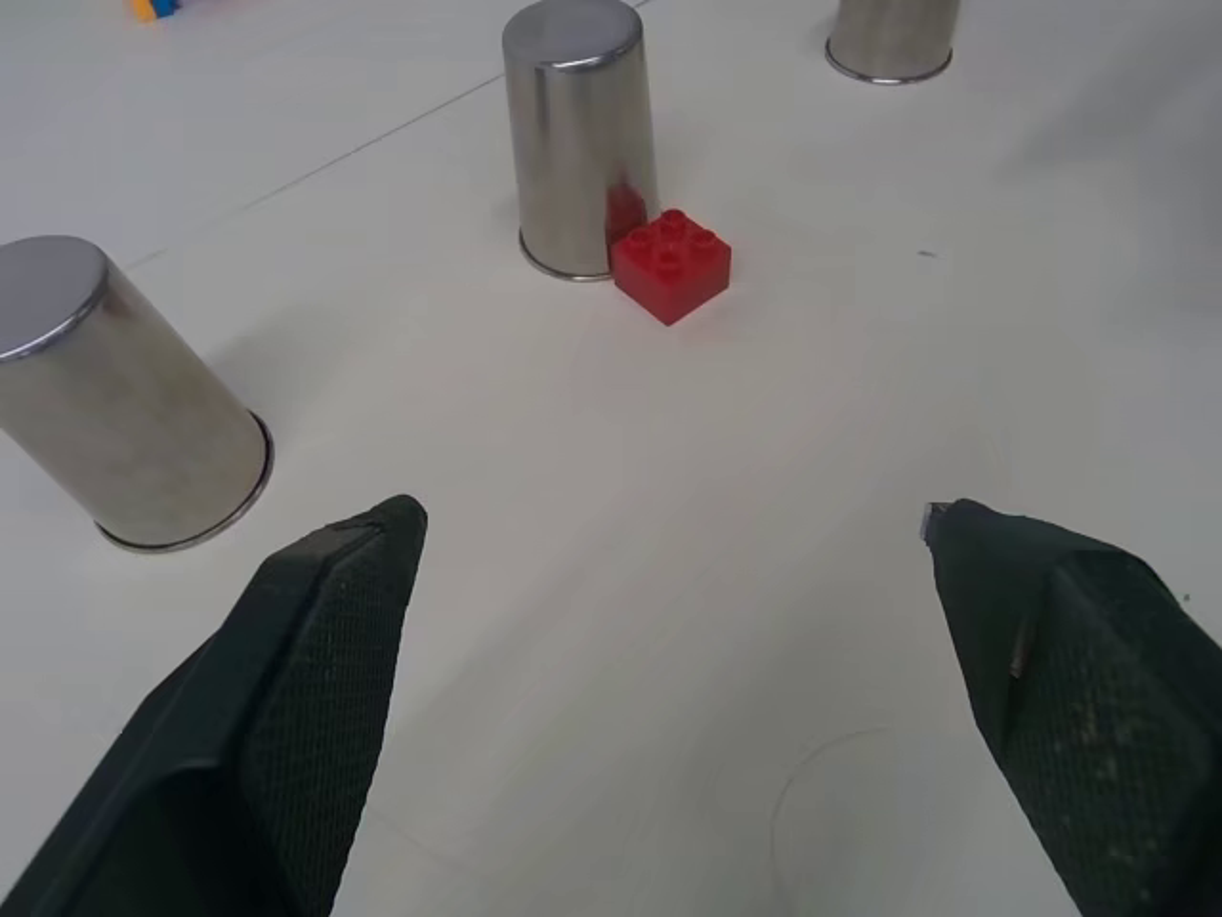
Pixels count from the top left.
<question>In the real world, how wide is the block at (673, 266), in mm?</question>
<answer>38 millimeters</answer>
